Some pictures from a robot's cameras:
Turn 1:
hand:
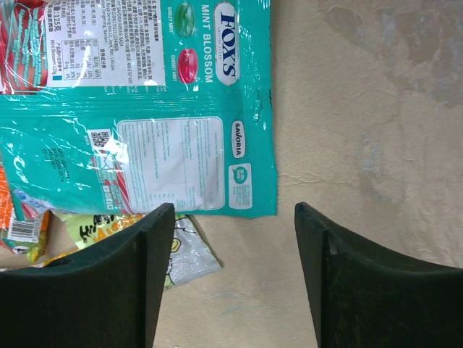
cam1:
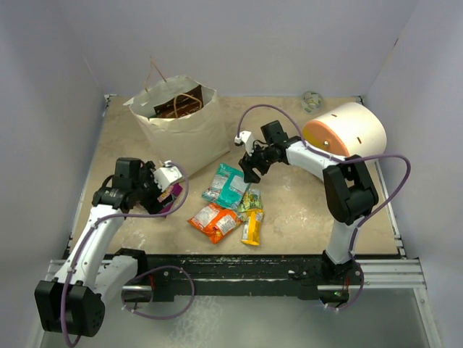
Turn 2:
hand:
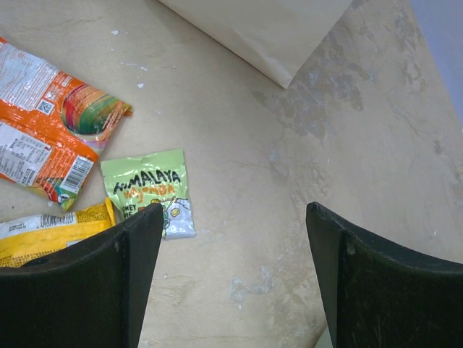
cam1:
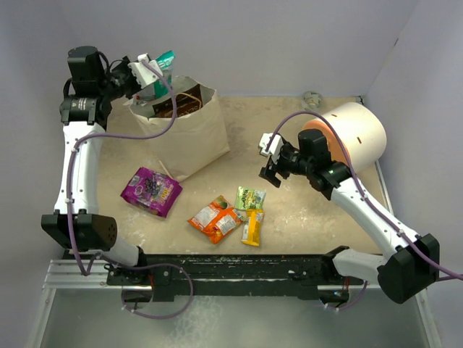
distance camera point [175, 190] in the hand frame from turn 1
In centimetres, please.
16.4
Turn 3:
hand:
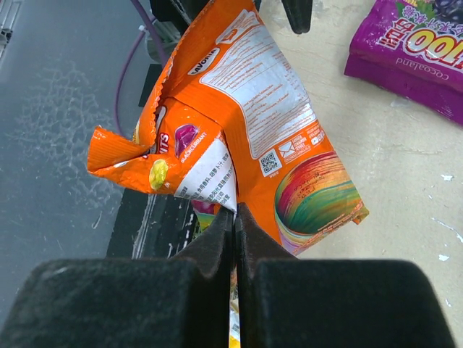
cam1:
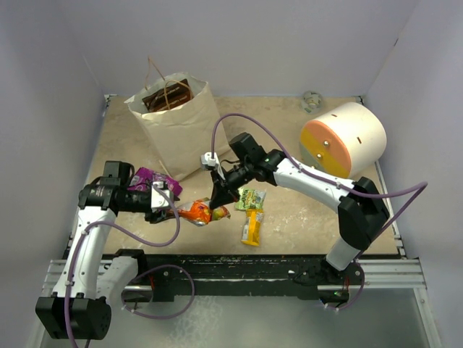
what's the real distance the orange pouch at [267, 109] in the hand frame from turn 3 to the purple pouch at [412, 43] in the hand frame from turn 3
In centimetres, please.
18.1
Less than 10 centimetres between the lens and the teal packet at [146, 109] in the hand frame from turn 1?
No.
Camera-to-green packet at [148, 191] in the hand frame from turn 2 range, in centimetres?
31.4
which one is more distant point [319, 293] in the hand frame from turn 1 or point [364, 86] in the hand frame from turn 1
point [364, 86] in the hand frame from turn 1
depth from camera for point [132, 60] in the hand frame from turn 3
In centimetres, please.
42.8
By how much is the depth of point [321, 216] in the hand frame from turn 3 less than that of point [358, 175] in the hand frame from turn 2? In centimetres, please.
23.5
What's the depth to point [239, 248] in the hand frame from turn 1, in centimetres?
19.5
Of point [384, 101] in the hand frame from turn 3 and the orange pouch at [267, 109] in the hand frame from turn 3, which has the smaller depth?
orange pouch at [267, 109] in the hand frame from turn 3
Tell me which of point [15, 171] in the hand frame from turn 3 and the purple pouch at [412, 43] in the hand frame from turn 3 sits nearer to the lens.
purple pouch at [412, 43] in the hand frame from turn 3
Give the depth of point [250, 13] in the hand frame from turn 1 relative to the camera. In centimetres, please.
15.4
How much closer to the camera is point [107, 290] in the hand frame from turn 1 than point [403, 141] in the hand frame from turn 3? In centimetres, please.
20.3
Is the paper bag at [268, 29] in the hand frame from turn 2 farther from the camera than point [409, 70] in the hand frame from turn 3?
Yes.
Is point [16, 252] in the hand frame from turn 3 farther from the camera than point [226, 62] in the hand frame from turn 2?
Yes.
